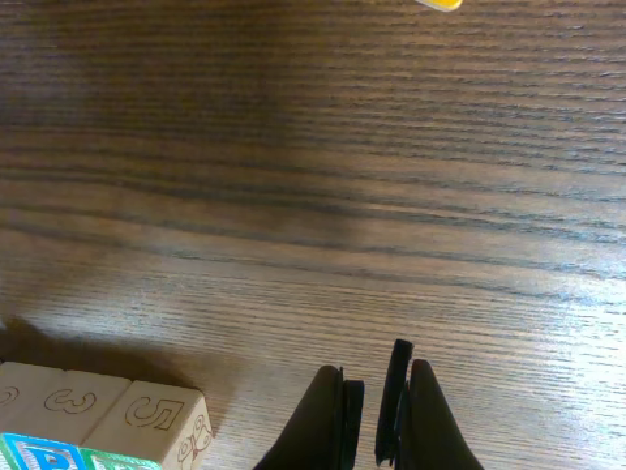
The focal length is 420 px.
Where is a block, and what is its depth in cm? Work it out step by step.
Pixel: (150, 435)
Edge pixels: (98, 425), (209, 425)
Apparent size = 209 - 98 = 111 px
Actual size ≈ 3.8 cm
Depth = focal length · actual size / apparent size = 420 · 3.8 / 111 = 14.4 cm
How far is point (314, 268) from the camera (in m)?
0.128
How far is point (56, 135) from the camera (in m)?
0.124
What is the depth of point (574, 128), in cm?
9.8
